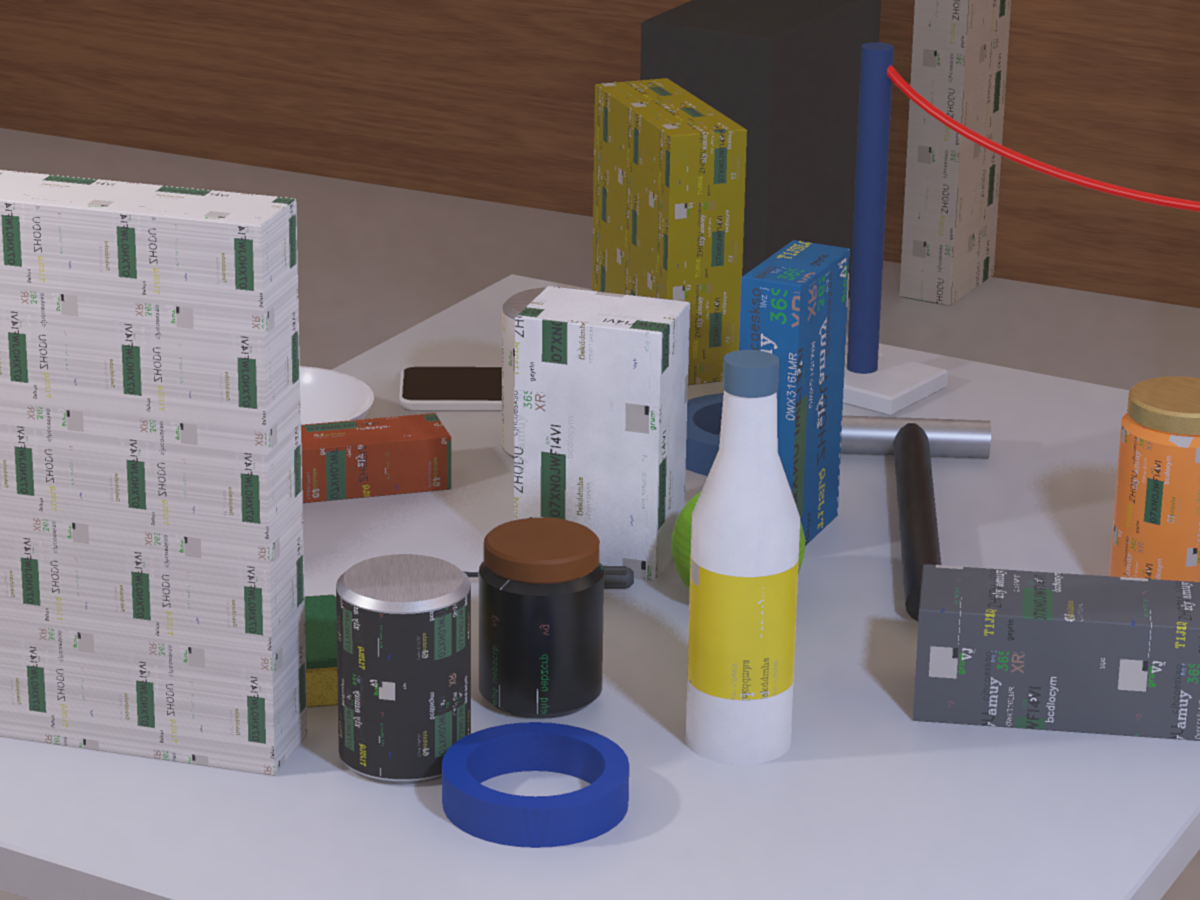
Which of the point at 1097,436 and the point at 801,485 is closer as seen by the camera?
the point at 801,485

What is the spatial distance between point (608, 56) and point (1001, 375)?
9.476 ft

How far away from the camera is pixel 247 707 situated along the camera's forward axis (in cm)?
173.3

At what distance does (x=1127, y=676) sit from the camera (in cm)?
179.3

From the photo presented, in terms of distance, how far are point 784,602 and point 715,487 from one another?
76 millimetres

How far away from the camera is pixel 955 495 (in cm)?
214.6

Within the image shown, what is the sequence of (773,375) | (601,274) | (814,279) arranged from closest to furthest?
(773,375)
(814,279)
(601,274)

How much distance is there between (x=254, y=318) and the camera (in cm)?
164.8

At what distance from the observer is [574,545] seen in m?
1.799

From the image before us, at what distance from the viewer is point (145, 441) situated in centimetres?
169.1

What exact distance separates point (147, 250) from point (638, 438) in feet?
1.391

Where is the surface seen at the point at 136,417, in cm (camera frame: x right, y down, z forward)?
(-24.9, -1.7, 168.7)

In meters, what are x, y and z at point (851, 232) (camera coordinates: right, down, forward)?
(0.389, -0.336, 4.864)

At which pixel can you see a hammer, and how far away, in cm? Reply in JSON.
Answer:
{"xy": [916, 477], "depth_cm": 210.7}

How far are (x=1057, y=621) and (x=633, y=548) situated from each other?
321 mm

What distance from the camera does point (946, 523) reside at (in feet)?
6.887

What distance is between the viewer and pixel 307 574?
2004 millimetres

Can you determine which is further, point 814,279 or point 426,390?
point 426,390

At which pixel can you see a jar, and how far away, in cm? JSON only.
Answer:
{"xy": [541, 618], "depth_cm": 178.7}
